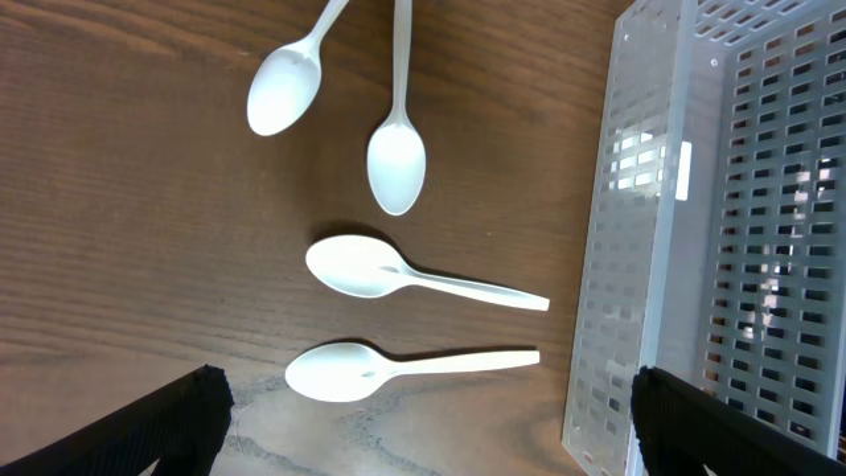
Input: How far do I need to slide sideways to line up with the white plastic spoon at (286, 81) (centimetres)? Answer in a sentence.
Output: The arm's lateral step to align the jaws with the white plastic spoon at (286, 81) is 8.5 cm left.
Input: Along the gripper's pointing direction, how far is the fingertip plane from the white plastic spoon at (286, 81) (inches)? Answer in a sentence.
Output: For the fingertips to be even with the white plastic spoon at (286, 81), the arm must advance 8.1 in.
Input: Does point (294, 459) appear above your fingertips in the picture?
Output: No.
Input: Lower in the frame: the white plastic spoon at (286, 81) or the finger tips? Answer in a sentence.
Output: In the frame, the finger tips appear lower than the white plastic spoon at (286, 81).
